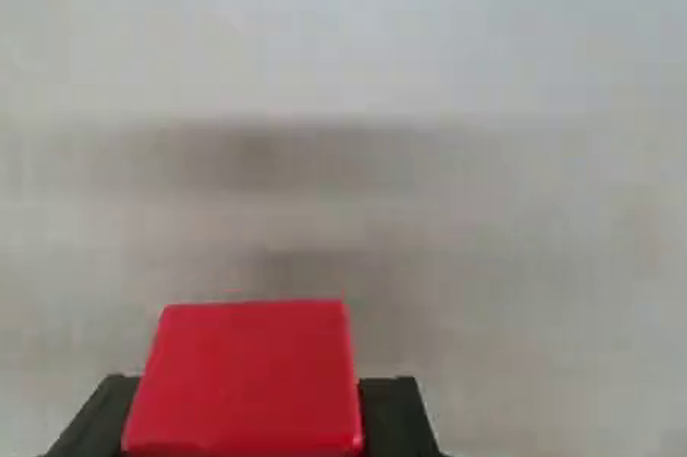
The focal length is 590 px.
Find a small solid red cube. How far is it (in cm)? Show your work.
Pixel: (242, 439)
Opposite edges: (124, 437), (361, 437)
Apparent size = 361 - 124 = 237 px
True size ~ 4.5 cm
Distance from the camera = focal length * true size / apparent size = 590 * 4.5 / 237 = 11.2 cm
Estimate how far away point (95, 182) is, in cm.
25.4
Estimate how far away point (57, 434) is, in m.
0.293
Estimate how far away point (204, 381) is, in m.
0.127
